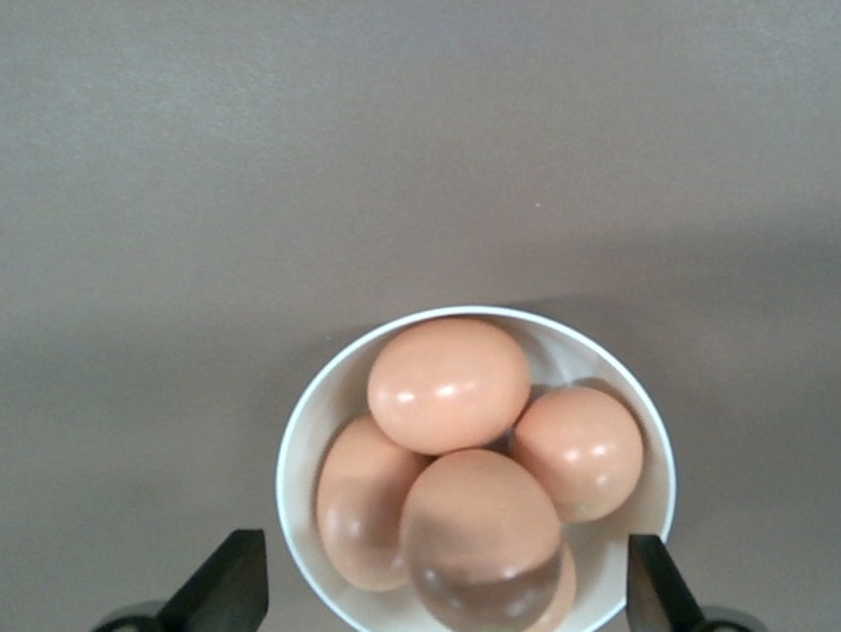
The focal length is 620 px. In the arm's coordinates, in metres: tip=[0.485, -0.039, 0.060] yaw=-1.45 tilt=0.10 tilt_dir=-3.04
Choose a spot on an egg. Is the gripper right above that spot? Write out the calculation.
Egg: at (478, 539)
Going straight down, the gripper lands at: (452, 546)
Gap right in the picture ~ 0.008 m
Gap up in the picture ~ 0.006 m
Picture right, in the arm's axes = (cos(yaw), sin(yaw)) = (cos(-1.45), sin(-1.45)) = (0.121, -0.993)
Picture up, in the arm's axes = (-sin(yaw), cos(yaw)) = (0.993, 0.121)
Move = gap right * picture right + gap up * picture up = 0.008 * (0.121, -0.993) + 0.006 * (0.993, 0.121) = (0.007, -0.007) m
New position = tip + move = (0.485, -0.039) + (0.007, -0.007) = (0.492, -0.046) m
Distance to move = sqrt(0.007**2 + (-0.007)**2) = 0.010 m
Lined up (within 0.02 m)? 0.010 < 0.02, so yes
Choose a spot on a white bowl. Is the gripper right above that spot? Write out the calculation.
White bowl: at (308, 462)
Going straight down, the gripper lands at: (452, 546)
Gap right in the picture ~ -0.047 m
Gap up in the picture ~ 0.009 m
Picture right, in the arm's axes = (cos(yaw), sin(yaw)) = (cos(-1.45), sin(-1.45)) = (0.121, -0.993)
Picture up, in the arm's axes = (-sin(yaw), cos(yaw)) = (0.993, 0.121)
Move = gap right * picture right + gap up * picture up = -0.047 * (0.121, -0.993) + 0.009 * (0.993, 0.121) = (0.003, 0.048) m
New position = tip + move = (0.485, -0.039) + (0.003, 0.048) = (0.488, 0.009) m
Distance to move = sqrt(0.003**2 + 0.048**2) = 0.048 m
Lined up (within 0.02 m)? 0.048 >= 0.02, so no
